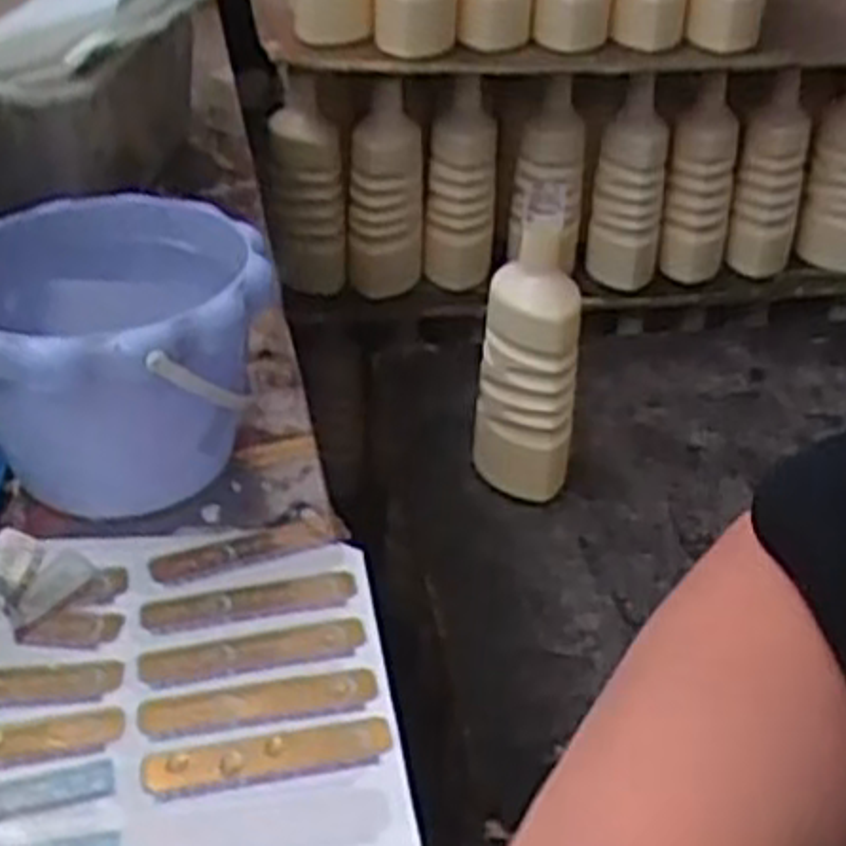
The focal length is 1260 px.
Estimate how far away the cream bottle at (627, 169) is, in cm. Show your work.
Edge pixels: (641, 73), (617, 290)
Real size ≈ 25.9 cm
Size in the image = √((641 − 617)² + (290 − 73)²) = 218 px
Distance from the camera = focal length × real size / size in the image = 1260 × 25.9 / 218 = 149.7 cm
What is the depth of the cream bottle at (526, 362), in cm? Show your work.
Edge pixels: (548, 183), (516, 498)
Real size ≈ 25.5 cm
Size in the image = √((548 − 516)² + (498 − 183)²) = 317 px
Distance from the camera = focal length × real size / size in the image = 1260 × 25.5 / 317 = 101.4 cm
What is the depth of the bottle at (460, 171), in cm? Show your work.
Edge pixels: (465, 75), (457, 292)
Real size ≈ 24.0 cm
Size in the image = √((465 − 457)² + (292 − 75)²) = 217 px
Distance from the camera = focal length × real size / size in the image = 1260 × 24.0 / 217 = 139.4 cm
